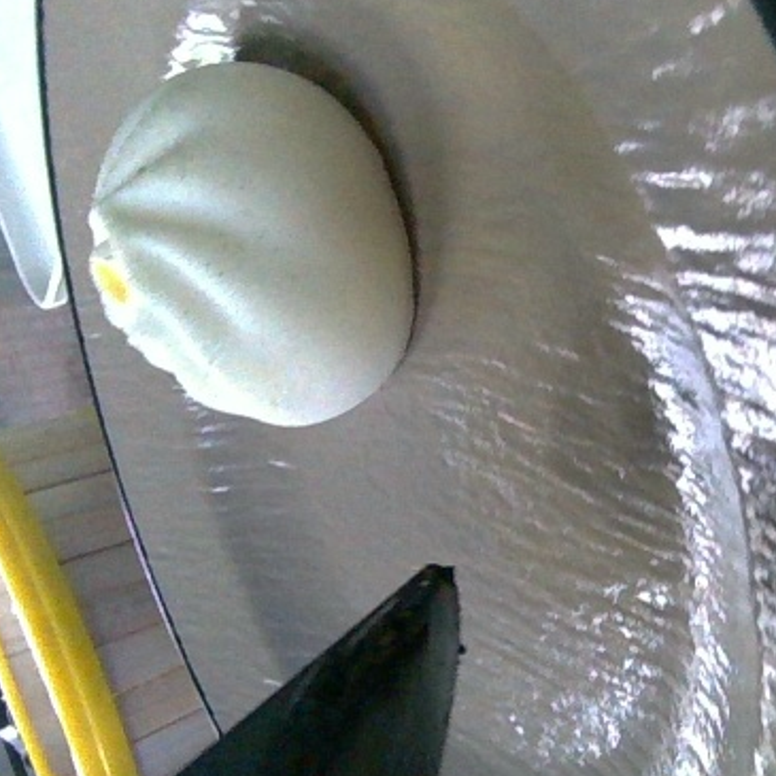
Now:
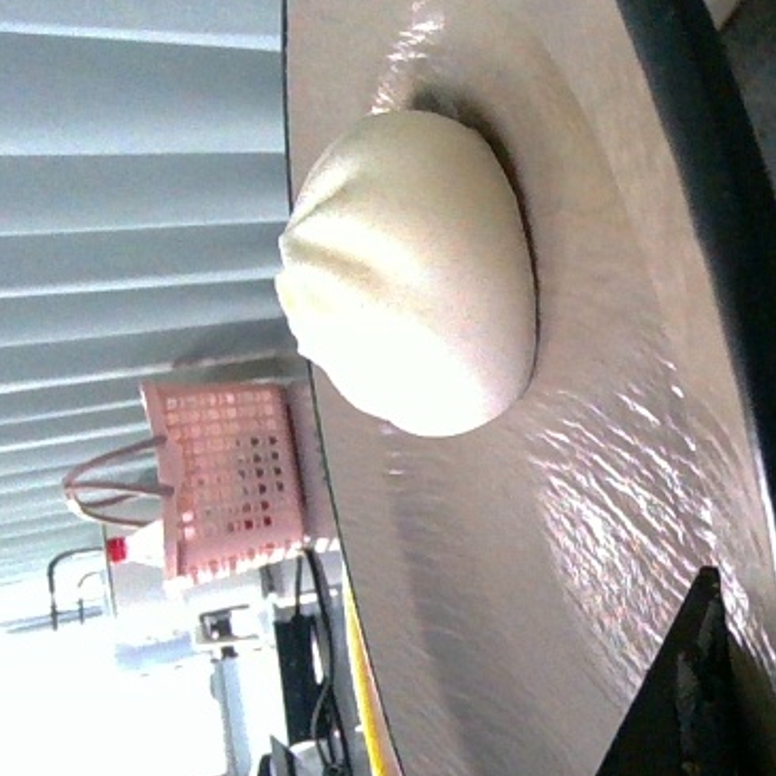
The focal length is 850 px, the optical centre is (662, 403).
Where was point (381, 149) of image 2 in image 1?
moved
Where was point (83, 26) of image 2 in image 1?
out of view
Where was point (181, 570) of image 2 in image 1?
out of view
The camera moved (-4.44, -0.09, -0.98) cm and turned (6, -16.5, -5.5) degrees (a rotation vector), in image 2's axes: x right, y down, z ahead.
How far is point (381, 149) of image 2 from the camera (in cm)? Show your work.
Same point in image 1: it moved, so can't triangulate
Depth ≈ 14.5 cm
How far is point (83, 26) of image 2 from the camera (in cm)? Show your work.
Same point in image 1: out of view, so can't triangulate
Depth ≈ 53.5 cm
